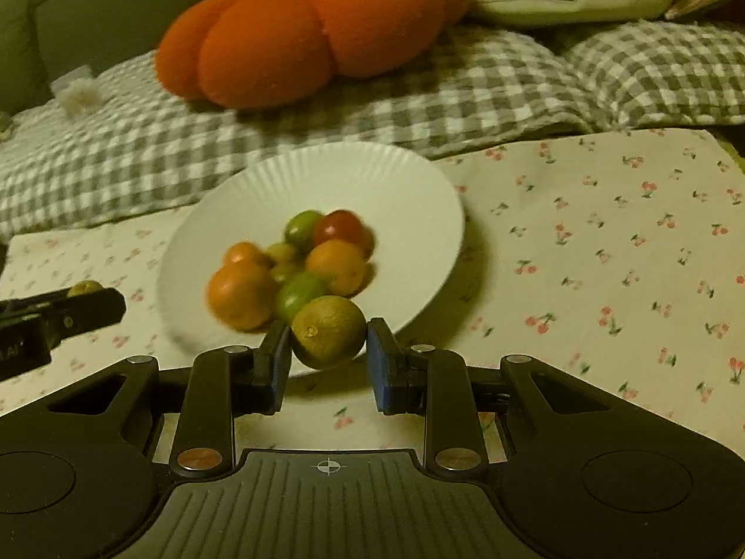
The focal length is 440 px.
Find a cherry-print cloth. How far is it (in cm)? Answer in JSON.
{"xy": [632, 262], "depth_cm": 23.3}
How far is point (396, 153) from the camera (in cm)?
32.4
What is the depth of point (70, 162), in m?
0.465
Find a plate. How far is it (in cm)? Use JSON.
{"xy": [399, 192], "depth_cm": 31.0}
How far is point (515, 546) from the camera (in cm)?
3.9
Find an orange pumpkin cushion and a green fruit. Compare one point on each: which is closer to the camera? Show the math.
Orange pumpkin cushion: at (271, 43), depth ≈ 34.8 cm
Green fruit: at (304, 286), depth ≈ 25.0 cm
Compare the depths: 25.0 < 34.8
Answer: green fruit
